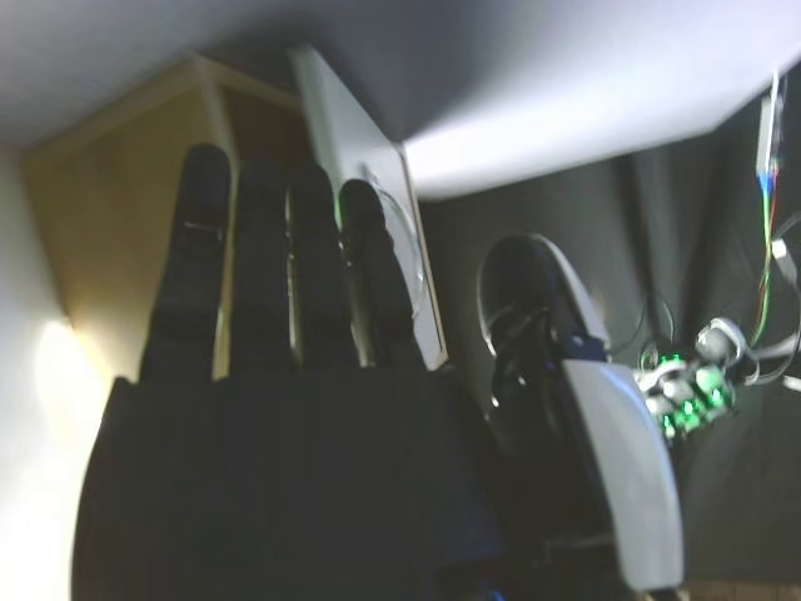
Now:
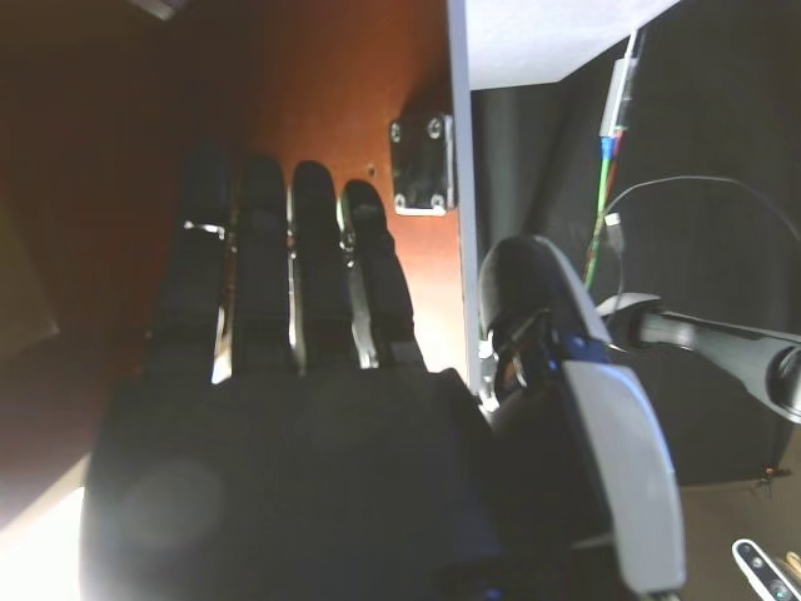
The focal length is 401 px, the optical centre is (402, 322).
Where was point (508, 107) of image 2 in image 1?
[659, 163]
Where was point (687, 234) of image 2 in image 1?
out of view
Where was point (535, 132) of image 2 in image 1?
[691, 179]
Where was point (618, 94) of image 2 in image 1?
[770, 133]
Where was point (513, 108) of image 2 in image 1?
[665, 160]
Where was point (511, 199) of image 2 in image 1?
[672, 246]
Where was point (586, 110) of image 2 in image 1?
[747, 150]
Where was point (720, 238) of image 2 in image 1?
out of view
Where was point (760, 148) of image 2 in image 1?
out of view
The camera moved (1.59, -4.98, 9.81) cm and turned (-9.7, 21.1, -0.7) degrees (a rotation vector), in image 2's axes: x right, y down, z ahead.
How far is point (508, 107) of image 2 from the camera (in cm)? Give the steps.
In image 1: (659, 163)
Lens distortion: too large to triangulate
Estimated depth ~ 83.6 cm
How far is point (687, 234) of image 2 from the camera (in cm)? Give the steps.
In image 1: out of view, so can't triangulate
Estimated depth ~ 94.7 cm
